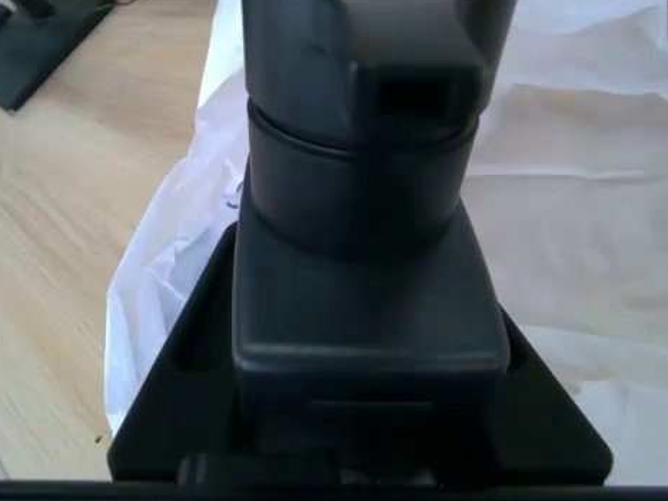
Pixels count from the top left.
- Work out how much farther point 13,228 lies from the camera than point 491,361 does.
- 12.0 in
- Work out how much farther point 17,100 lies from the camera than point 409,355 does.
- 16.3 in
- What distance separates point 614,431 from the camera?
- 6.2 in
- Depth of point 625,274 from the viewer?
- 7.1 in
